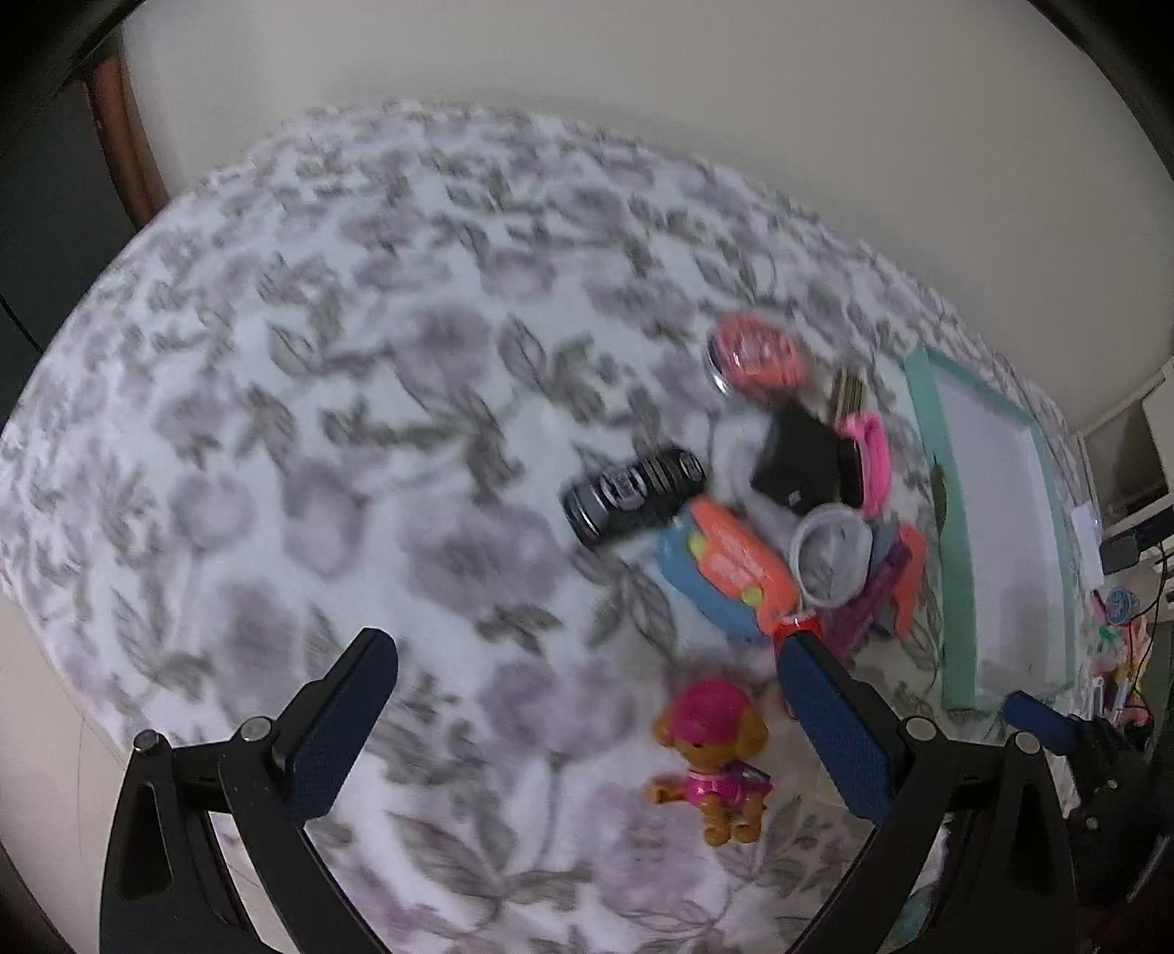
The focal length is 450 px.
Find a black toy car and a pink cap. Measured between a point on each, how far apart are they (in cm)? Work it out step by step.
Black toy car: at (635, 496), depth ~ 17.5 cm
Pink cap: at (709, 712), depth ~ 14.5 cm
Difference across the image ~ 8.2 cm
Depth difference = 17.5 - 14.5 = 3.0 cm
Total distance = sqrt(difference across the image**2 + depth difference**2) = sqrt(8.2**2 + 3.0**2) = 8.7 cm
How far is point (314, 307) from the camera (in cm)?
21.8
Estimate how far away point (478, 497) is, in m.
0.191
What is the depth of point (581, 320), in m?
0.242
